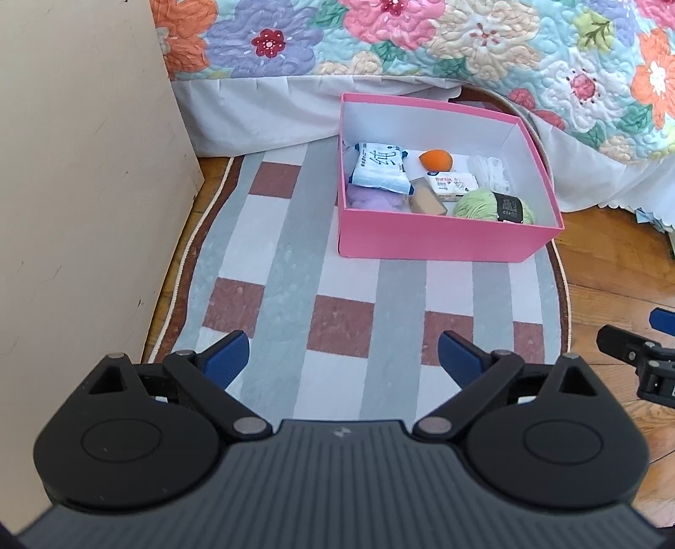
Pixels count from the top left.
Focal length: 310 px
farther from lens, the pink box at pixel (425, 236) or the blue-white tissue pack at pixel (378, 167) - The blue-white tissue pack.
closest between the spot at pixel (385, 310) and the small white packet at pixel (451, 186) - The spot at pixel (385, 310).
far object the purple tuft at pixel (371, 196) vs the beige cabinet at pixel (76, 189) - The purple tuft.
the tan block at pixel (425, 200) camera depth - 16.5 inches.
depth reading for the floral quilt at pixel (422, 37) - 14.0 inches.
